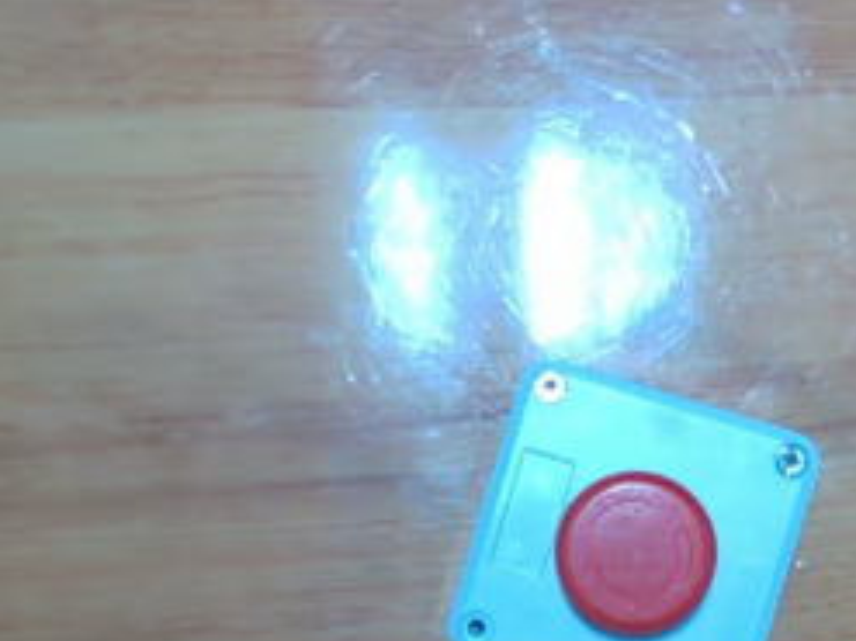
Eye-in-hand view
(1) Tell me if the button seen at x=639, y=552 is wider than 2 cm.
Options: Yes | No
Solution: Yes
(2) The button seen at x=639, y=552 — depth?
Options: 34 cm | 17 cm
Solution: 34 cm
